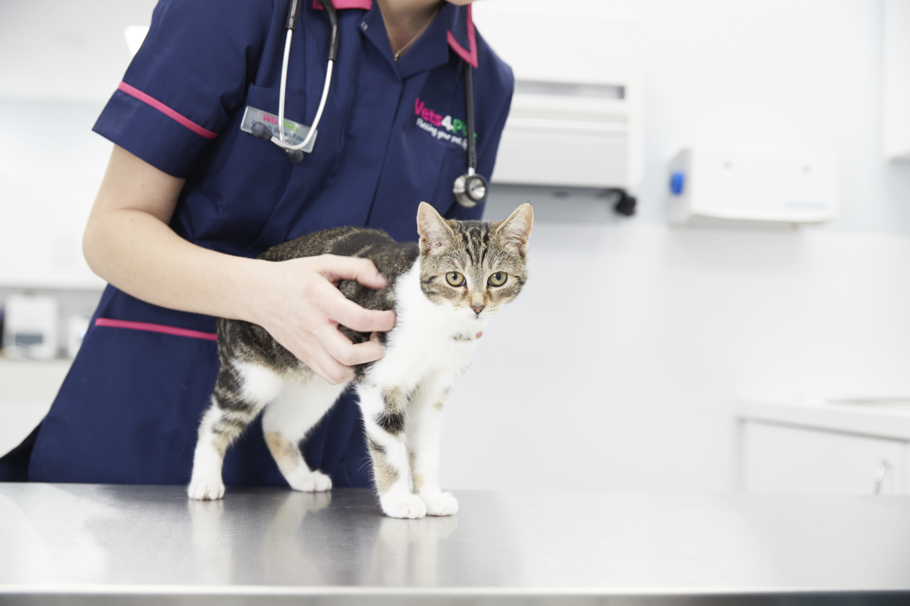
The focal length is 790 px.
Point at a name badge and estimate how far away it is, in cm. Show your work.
Position in the image: (273, 126)
Edge pixels: (243, 114), (315, 141)
Span in pixels = sqrt((315 - 243)^2 + (141 - 114)^2) = 77 px
Physical span: about 7.1 cm
Distance = focal length * physical span / span in pixels = 790 * 7.1 / 77 = 72.8 cm
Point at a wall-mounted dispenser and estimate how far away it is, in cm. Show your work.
Position in the image: (569, 96)
Edge pixels: (545, 9), (594, 187)
Span in pixels = sqrt((594 - 545)^2 + (187 - 9)^2) = 185 px
Physical span: about 33.8 cm
Distance = focal length * physical span / span in pixels = 790 * 33.8 / 185 = 144.3 cm
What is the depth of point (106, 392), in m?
0.766
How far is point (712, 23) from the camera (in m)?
1.633
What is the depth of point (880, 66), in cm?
166.1
